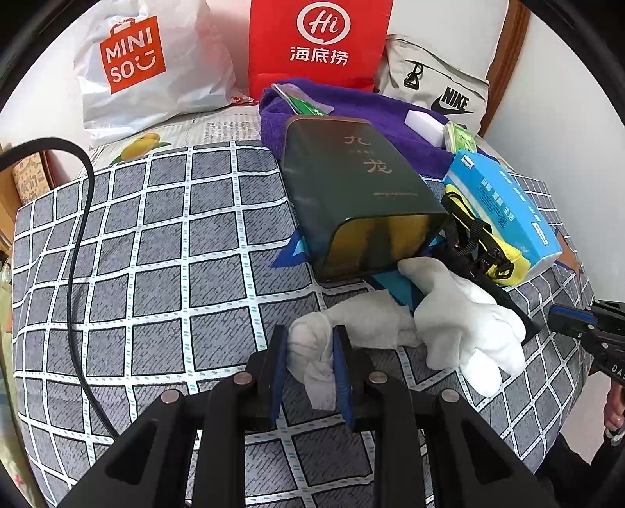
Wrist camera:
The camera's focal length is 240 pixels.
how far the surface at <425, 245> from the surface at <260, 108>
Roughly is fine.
I'd say 25 cm.

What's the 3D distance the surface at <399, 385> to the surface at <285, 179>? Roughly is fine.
About 18 cm.

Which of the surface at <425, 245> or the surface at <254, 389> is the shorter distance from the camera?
The surface at <254, 389> sits closer.

